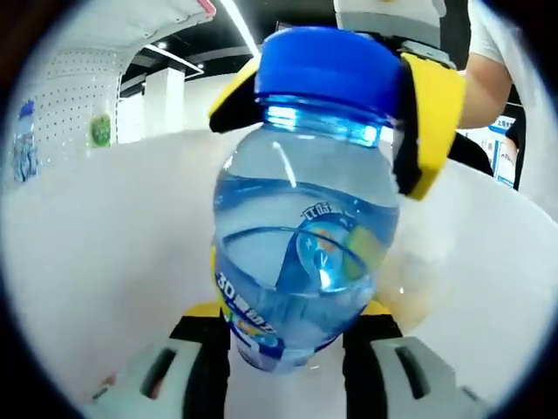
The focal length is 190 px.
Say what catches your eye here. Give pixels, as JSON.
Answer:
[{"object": "blue cap", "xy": [330, 70]}]

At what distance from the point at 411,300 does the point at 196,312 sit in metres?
0.199

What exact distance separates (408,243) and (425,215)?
3.4 centimetres

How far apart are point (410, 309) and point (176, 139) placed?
0.874 ft

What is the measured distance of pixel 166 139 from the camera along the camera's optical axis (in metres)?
0.098

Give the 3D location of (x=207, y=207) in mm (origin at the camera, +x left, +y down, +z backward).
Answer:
(61, -4, -137)

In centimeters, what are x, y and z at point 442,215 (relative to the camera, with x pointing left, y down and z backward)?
(-15.9, 0.3, -13.5)

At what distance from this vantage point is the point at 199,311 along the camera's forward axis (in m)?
0.083

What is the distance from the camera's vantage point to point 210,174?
0.424 feet

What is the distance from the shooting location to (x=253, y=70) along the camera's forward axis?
59 mm

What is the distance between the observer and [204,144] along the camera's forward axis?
120 millimetres

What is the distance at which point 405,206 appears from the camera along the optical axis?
14.1cm

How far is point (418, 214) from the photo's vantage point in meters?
0.141

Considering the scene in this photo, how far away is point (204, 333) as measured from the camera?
6.8 cm
